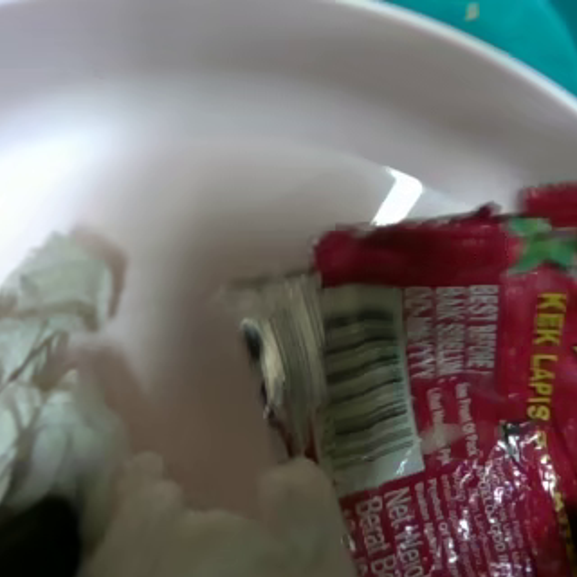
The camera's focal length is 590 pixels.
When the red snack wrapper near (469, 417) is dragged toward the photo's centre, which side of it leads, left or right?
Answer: Left.
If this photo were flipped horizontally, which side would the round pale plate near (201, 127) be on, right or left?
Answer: Right.
